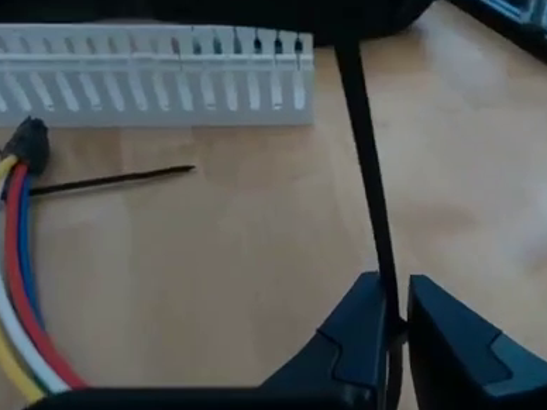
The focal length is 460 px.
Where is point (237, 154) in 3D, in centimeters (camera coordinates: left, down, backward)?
(2.1, -3.1, -29.1)

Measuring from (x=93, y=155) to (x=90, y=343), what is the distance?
0.136 meters

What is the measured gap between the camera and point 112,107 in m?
0.314

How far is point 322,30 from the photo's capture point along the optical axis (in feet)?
0.218

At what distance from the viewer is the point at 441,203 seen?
24.8cm

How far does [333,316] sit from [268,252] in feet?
0.488

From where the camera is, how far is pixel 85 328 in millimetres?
203

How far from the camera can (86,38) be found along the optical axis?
0.966 ft

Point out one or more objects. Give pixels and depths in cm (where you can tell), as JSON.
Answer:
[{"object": "small dark plug", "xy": [28, 140], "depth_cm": 29.0}, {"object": "cables", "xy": [16, 279]}, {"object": "black zip tie", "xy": [364, 145]}]

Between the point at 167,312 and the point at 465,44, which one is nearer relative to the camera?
the point at 167,312

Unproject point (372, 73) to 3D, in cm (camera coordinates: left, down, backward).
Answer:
(-8.1, -10.6, -36.6)

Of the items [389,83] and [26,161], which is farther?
[389,83]

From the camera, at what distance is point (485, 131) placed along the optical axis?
0.300 m

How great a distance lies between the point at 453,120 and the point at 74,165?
0.247 meters

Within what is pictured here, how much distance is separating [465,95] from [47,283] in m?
0.301

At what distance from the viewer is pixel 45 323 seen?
0.207 meters

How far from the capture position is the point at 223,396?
0.121 feet

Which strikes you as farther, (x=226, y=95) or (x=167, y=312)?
(x=226, y=95)
